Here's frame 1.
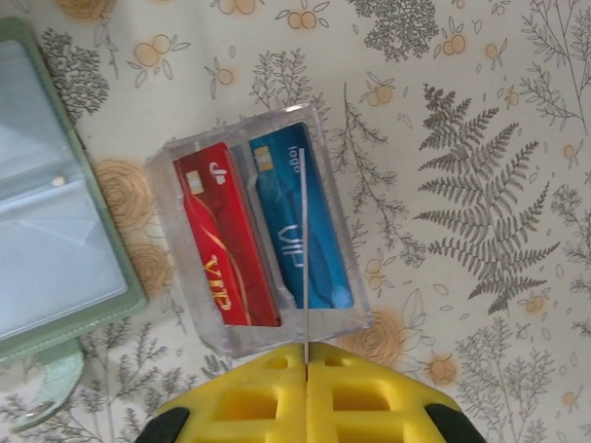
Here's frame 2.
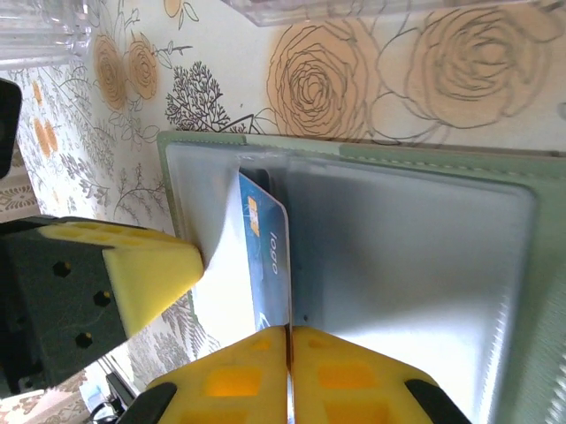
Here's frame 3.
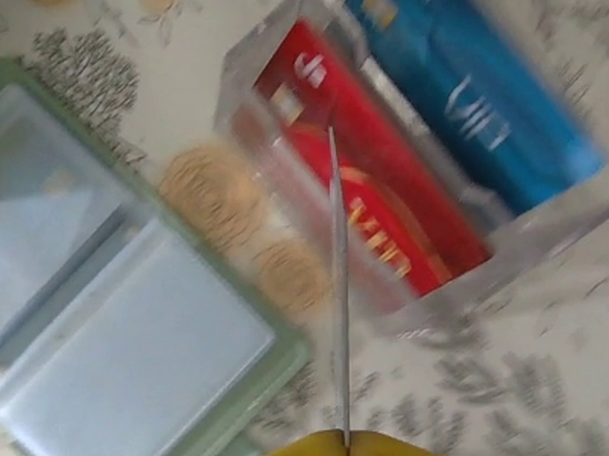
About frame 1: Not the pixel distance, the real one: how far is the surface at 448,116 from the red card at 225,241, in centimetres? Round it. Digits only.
16
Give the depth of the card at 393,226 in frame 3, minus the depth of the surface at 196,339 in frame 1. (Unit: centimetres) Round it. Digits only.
-4
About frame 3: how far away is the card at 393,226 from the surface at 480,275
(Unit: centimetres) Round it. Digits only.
3
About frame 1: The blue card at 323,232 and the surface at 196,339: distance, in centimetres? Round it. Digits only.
11
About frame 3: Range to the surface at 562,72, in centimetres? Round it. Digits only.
21
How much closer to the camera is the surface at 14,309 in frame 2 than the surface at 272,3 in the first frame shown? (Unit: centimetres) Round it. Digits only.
9
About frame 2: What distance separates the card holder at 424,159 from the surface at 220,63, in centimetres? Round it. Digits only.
8
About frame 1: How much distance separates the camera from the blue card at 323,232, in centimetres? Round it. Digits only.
17
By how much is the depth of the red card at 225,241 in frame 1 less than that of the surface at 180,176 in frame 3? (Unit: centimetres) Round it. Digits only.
4
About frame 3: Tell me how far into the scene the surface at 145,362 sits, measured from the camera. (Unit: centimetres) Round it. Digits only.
22
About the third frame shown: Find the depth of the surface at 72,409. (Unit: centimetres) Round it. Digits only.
22
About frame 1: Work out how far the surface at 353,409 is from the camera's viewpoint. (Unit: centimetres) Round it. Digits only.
7
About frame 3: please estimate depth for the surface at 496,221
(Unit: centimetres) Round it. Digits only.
17
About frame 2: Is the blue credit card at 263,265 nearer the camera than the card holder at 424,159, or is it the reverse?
card holder
